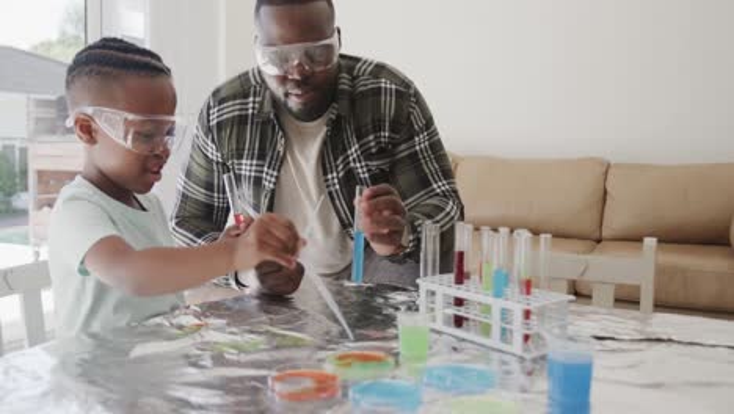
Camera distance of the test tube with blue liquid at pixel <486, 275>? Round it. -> ~1.6 m.
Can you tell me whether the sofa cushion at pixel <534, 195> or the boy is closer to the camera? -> The boy.
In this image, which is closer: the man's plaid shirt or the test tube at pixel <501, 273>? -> The test tube.
